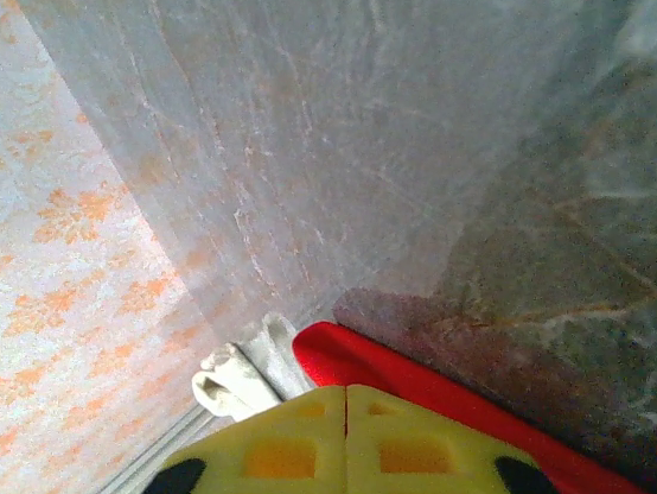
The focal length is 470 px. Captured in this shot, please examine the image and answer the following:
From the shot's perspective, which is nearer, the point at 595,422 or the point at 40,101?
the point at 595,422

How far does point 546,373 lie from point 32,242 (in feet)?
1.087

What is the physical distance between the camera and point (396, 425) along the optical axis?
0.073 metres

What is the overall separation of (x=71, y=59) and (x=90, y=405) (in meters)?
0.452

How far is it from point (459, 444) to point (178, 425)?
800 mm

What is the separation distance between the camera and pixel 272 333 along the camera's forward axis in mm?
225

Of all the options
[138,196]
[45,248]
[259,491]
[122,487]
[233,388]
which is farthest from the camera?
[122,487]

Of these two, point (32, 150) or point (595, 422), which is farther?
point (32, 150)

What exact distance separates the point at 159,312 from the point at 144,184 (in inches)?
10.98

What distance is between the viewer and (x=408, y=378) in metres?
0.093

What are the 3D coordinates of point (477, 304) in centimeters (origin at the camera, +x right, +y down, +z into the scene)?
(2.1, 0.8, 6.5)

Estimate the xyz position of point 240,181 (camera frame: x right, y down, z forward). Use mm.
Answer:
(-21, -16, 112)

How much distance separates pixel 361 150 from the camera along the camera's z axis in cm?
6.2

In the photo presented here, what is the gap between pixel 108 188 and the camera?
0.316 meters

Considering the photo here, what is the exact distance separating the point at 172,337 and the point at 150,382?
0.292 feet

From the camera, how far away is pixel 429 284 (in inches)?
2.82

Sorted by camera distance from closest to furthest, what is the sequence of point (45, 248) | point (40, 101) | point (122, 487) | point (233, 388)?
point (40, 101) → point (45, 248) → point (233, 388) → point (122, 487)

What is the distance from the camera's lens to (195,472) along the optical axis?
0.204 feet

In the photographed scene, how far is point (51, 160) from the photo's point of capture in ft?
0.895

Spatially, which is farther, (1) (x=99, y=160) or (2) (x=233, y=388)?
(2) (x=233, y=388)

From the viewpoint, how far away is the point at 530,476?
5.9 cm

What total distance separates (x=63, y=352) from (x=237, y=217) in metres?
0.361

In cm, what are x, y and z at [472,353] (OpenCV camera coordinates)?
(2.4, 1.7, 7.6)
